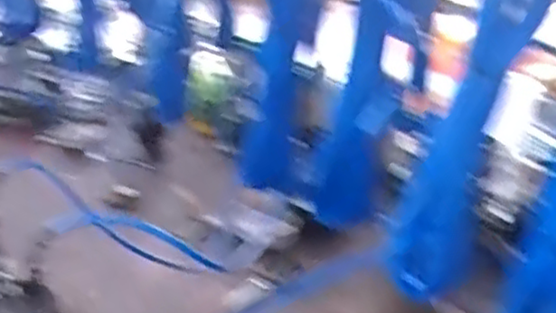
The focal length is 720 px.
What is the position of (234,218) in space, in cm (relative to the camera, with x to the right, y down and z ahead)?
(-8.1, 11.4, 134.1)

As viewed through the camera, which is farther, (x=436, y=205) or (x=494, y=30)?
(x=436, y=205)

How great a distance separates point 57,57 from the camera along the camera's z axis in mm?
1538

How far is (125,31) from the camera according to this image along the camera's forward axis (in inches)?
85.18

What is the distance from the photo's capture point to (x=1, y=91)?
1.51m

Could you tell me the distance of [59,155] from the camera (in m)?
1.50

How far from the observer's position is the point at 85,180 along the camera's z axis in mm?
1484

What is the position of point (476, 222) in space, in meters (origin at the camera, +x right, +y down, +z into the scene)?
(0.194, 0.064, 0.728)

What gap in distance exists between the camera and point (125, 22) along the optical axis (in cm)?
219.8

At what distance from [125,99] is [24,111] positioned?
232 millimetres

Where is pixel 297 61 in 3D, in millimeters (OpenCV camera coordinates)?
(36, -172, 1311)

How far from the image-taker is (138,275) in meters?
1.16

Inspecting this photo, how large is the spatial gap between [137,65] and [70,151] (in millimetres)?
364

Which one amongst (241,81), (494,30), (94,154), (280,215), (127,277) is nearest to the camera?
(494,30)

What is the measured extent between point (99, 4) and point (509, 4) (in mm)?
1335

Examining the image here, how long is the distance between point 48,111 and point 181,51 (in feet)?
1.12

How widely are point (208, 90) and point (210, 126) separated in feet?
0.32

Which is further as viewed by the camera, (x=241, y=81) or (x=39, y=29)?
(x=241, y=81)

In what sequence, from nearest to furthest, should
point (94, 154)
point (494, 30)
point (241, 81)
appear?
point (494, 30)
point (94, 154)
point (241, 81)

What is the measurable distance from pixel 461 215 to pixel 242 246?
669 millimetres

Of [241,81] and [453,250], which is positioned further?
[241,81]

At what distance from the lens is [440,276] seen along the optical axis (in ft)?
2.44

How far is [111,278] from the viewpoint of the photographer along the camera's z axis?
114.7 centimetres
